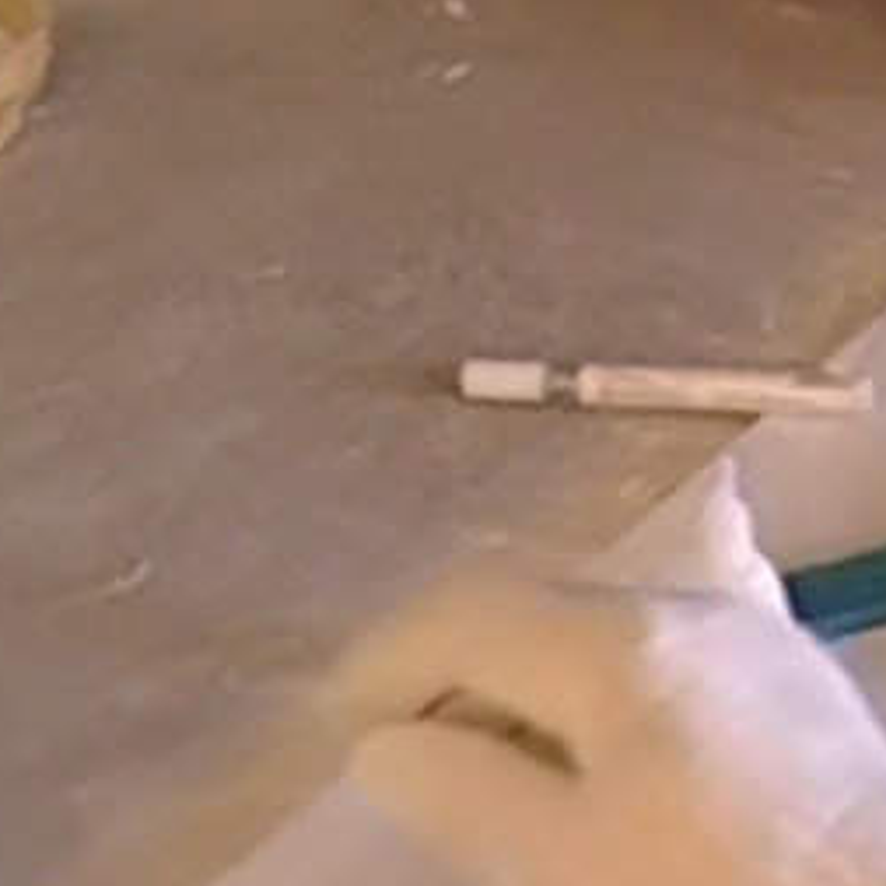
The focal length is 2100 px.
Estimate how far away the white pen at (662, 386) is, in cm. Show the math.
Opposite edges: (458, 381), (872, 397)
True size across the line of sight ~ 14.5 cm
Apparent size = sqrt((872 - 458)**2 + (397 - 381)**2) = 414 px
Distance from the camera = focal length * true size / apparent size = 2100 * 14.5 / 414 = 73.6 cm
